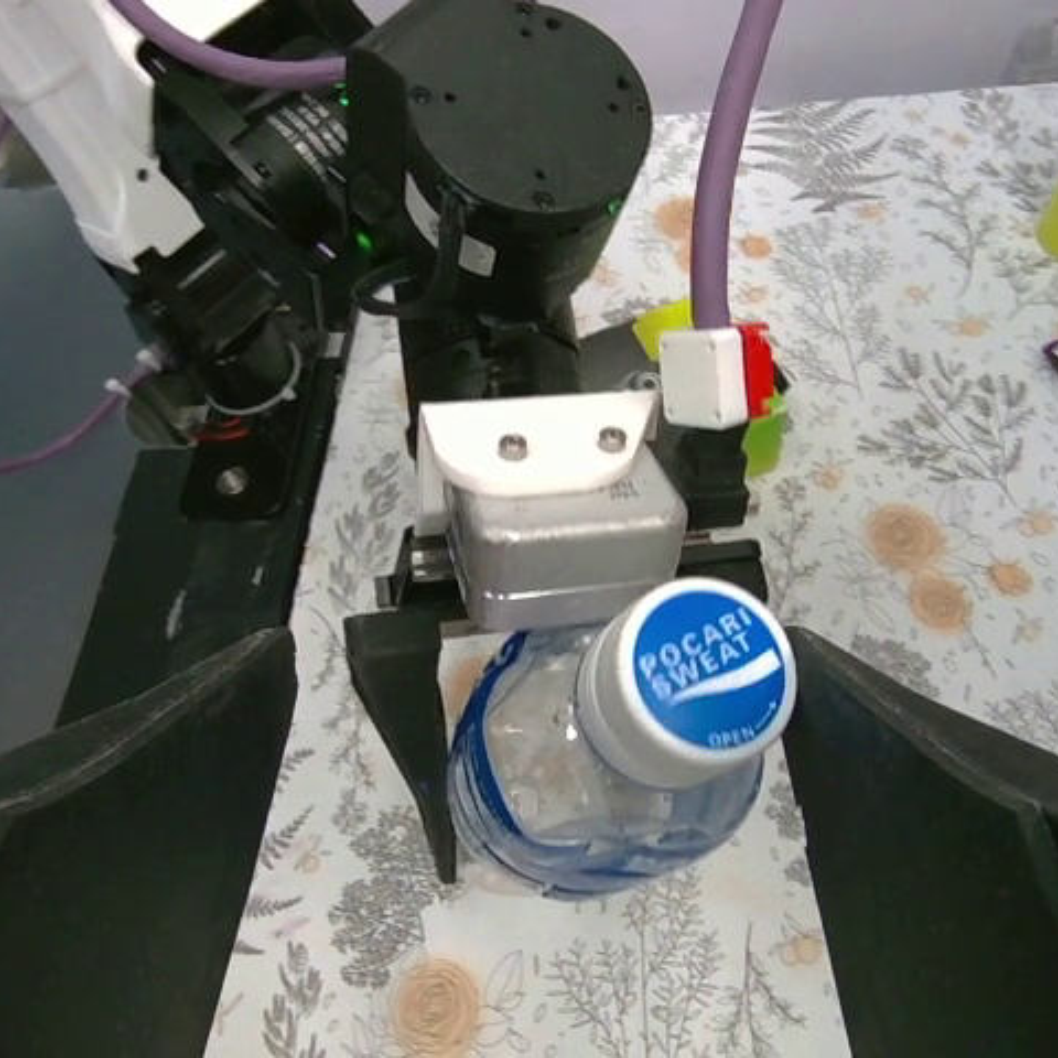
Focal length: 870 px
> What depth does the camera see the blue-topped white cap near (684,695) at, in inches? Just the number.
5.0
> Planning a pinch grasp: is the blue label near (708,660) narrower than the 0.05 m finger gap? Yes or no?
Yes.
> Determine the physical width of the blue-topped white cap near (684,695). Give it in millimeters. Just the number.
36
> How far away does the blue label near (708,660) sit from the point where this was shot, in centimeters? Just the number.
13.0
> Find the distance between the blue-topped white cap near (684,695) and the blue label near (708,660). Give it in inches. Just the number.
0.3
